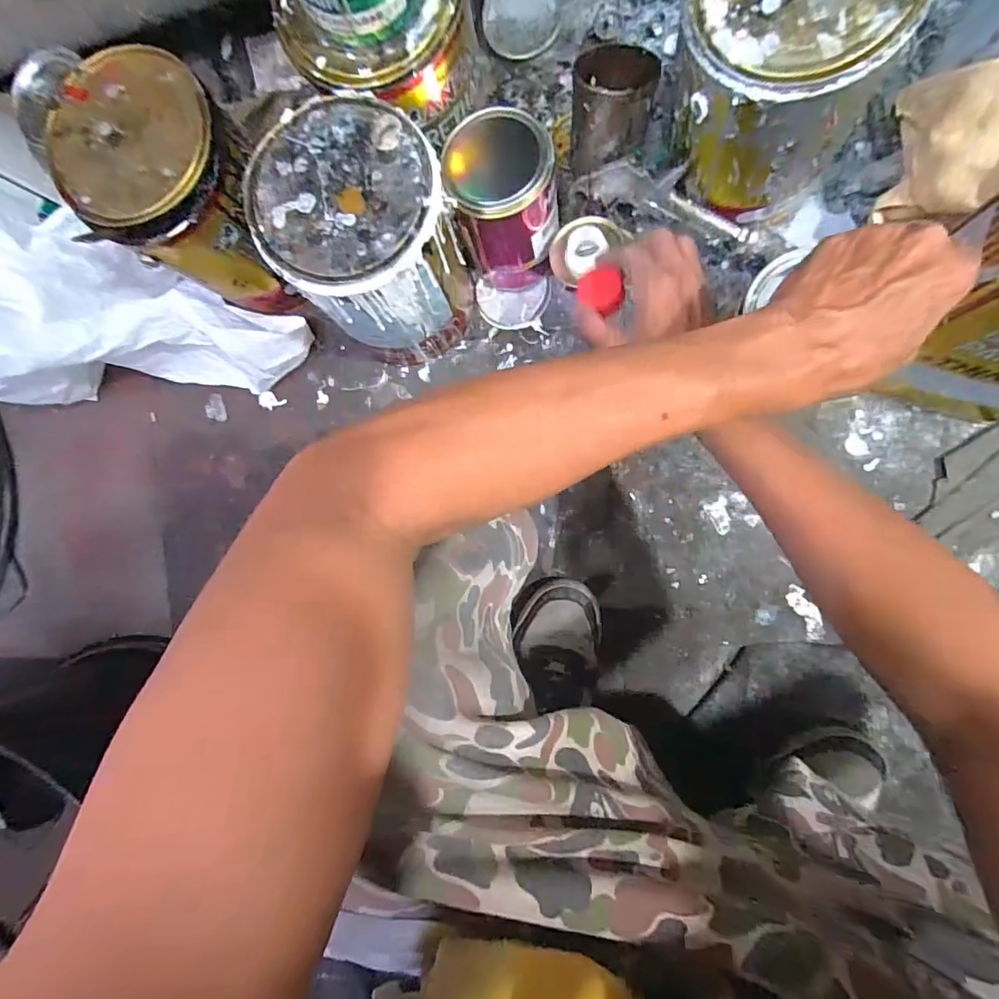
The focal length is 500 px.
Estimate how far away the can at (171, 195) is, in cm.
50.8
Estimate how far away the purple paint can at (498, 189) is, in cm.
51.3
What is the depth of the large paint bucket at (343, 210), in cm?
50.0
